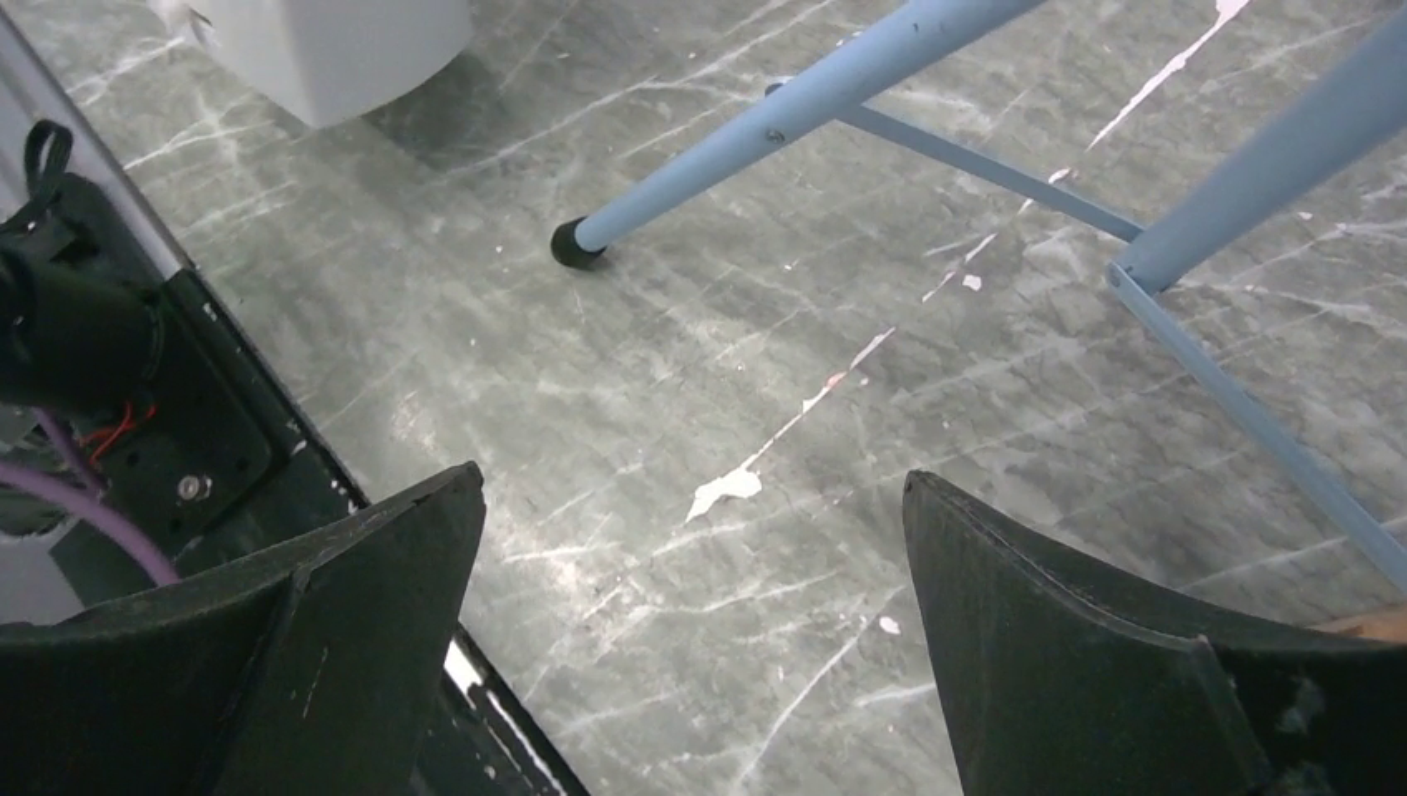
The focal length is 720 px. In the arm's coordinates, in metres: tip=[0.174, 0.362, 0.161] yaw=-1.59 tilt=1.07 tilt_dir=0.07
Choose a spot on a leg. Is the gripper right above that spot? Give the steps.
Leg: pixel (1346, 116)
Spot straight below the gripper: (767, 511)
Gap right in the image ≈ 0.138 m
Gap up in the image ≈ 0.075 m
Image right, in the arm's axes = (cos(yaw), sin(yaw)) = (cos(-1.59), sin(-1.59)) = (-0.019, -1.000)
Image up, in the arm's axes = (-sin(yaw), cos(yaw)) = (1.000, -0.019)
Move = gap right × image right + gap up × image up = 0.138 × (-0.019, -1.000) + 0.075 × (1.000, -0.019) = (0.072, -0.139) m
Goal = tip + move = (0.174, 0.362) + (0.072, -0.139) = (0.246, 0.223) m
Distance to move = √(0.072² + (-0.139)²) = 0.157 m
Lined up (within 0.02 m)? 0.157 ≥ 0.02, so no
